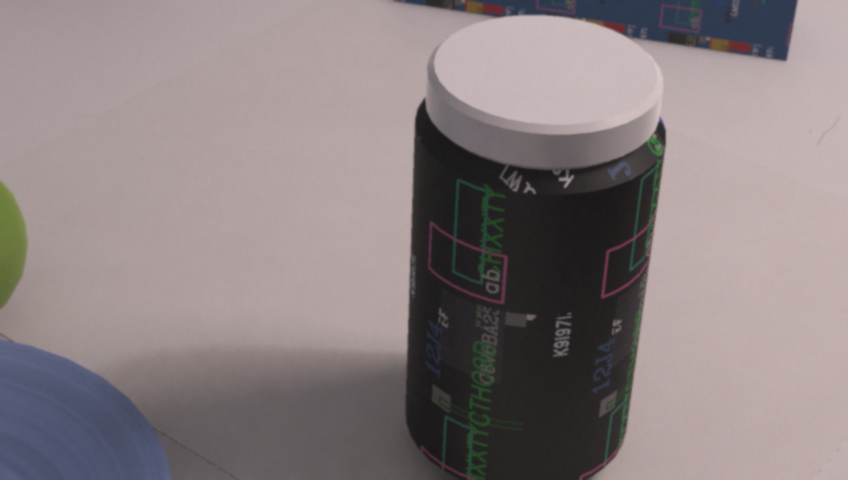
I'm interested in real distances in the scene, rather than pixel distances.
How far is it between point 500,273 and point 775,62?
35.2 cm

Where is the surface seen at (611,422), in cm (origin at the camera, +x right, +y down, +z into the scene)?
(6.1, 5.9, 52.6)

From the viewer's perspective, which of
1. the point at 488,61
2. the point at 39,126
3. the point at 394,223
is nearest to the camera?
the point at 488,61

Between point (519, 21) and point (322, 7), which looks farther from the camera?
point (322, 7)

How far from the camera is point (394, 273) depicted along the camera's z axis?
632 mm

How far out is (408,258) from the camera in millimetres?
641

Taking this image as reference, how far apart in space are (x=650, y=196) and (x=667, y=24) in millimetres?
325

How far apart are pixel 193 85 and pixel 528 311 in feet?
1.018

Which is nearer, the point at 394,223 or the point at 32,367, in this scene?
the point at 32,367

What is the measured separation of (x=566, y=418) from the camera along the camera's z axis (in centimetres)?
51.1

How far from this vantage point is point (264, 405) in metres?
0.566

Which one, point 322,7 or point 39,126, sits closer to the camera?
point 39,126

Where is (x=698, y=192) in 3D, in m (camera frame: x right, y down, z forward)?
(0.116, -0.020, 0.686)

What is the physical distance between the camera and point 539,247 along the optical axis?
1.543 feet

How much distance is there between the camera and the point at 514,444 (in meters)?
0.515

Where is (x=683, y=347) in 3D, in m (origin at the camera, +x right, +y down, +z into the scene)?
(0.096, 0.040, 0.600)

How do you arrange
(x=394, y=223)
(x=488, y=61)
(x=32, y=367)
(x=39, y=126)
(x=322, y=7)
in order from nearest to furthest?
(x=488, y=61) → (x=32, y=367) → (x=394, y=223) → (x=39, y=126) → (x=322, y=7)

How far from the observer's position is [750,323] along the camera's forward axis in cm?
61.3

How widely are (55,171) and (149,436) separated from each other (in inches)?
7.81

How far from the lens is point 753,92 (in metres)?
0.759

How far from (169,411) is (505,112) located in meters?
0.180

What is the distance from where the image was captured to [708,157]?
0.710m

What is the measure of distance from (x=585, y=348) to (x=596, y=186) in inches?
2.33
